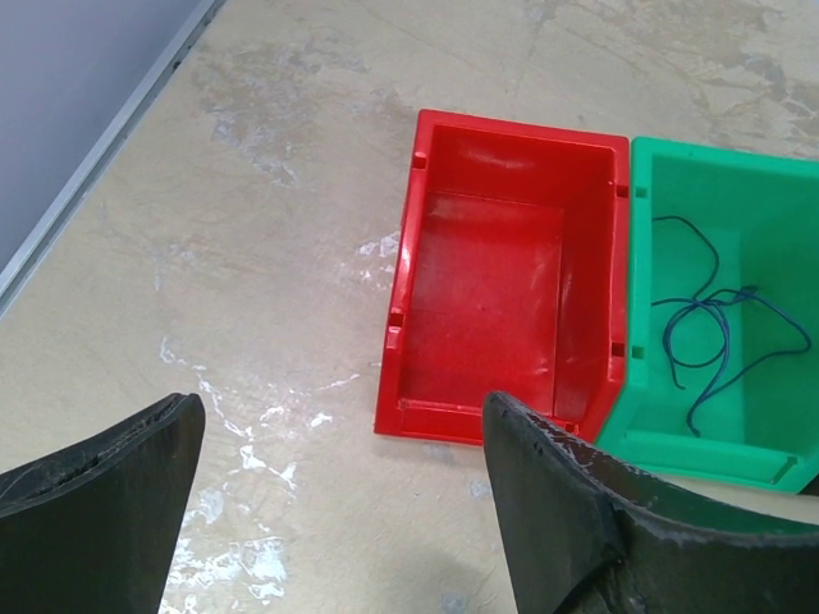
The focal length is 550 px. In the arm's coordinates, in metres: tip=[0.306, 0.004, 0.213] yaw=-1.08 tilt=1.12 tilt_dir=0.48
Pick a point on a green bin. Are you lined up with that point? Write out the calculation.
Green bin: pixel (765, 205)
Spot straight below the gripper: (346, 445)
Error right in the image ~ 0.253 m
Error up in the image ~ 0.139 m
Image right, in the arm's axes = (cos(yaw), sin(yaw)) = (cos(-1.08), sin(-1.08)) = (0.471, -0.882)
Image up, in the arm's axes = (-sin(yaw), cos(yaw)) = (0.882, 0.471)
Move = error right * image right + error up * image up = 0.253 * (0.471, -0.882) + 0.139 * (0.882, 0.471) = (0.242, -0.158) m
New position = tip + move = (0.306, 0.004) + (0.242, -0.158) = (0.548, -0.154) m
Length of the move = sqrt(0.242**2 + (-0.158)**2) = 0.289 m
Lined up (within 0.02 m)? 0.289 >= 0.02, so no
